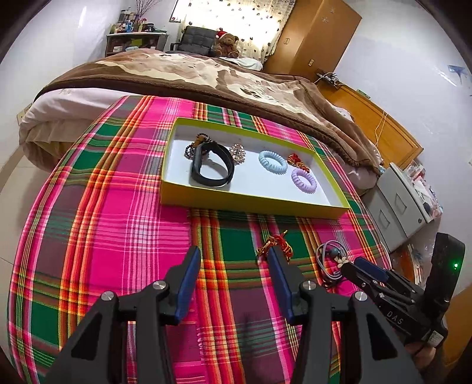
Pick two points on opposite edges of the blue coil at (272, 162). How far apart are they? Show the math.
Physical size ~ 5.5 cm
Edges: (258, 153), (286, 171)
Size in the image = sqrt((286 - 258)**2 + (171 - 153)**2) = 33 px
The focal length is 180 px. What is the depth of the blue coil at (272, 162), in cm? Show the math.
Distance from the camera = focal length * physical size / size in the image = 180 * 5.5 / 33 = 30.0 cm
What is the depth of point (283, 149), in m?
0.323
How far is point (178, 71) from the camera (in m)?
0.712
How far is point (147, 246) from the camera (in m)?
0.150
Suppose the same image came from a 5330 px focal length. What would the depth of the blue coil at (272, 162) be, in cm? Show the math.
Distance from the camera = focal length * physical size / size in the image = 5330 * 5.5 / 33 = 888.3 cm
